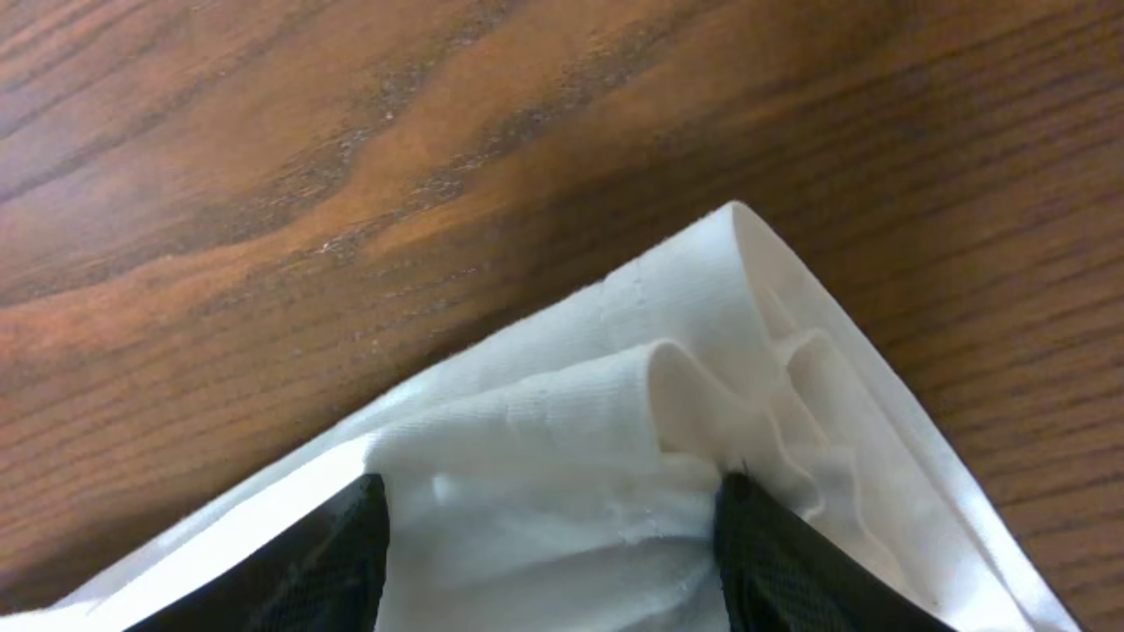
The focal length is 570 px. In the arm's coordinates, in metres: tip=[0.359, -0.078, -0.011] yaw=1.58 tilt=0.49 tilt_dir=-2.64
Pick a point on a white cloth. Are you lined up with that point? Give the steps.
White cloth: at (552, 446)
Going straight down, the gripper lands at: (555, 522)
Gap right in the picture ≈ 0.001 m
Gap up in the picture ≈ 0.013 m
Picture right, in the arm's axes = (cos(yaw), sin(yaw)) = (cos(1.58), sin(1.58)) = (-0.009, 1.000)
Picture up, in the arm's axes = (-sin(yaw), cos(yaw)) = (-1.000, -0.009)
Move = gap right × picture right + gap up × picture up = 0.001 × (-0.009, 1.000) + 0.013 × (-1.000, -0.009) = (-0.013, 0.001) m
New position = tip + move = (0.359, -0.078) + (-0.013, 0.001) = (0.346, -0.077) m
Length of the move = √((-0.013)² + 0.001²) = 0.013 m
Lined up (within 0.02 m)? 0.013 < 0.02, so yes
